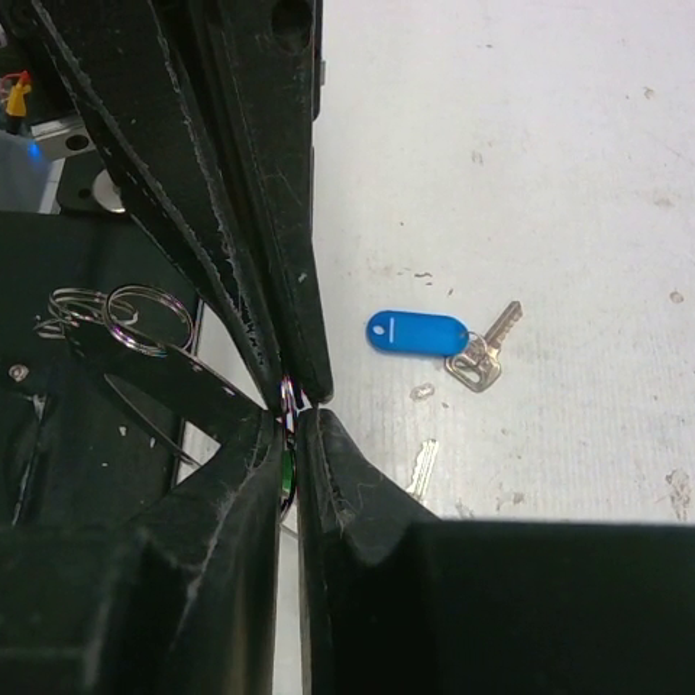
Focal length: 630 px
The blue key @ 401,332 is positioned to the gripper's right.
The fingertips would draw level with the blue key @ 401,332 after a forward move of 12 centimetres.
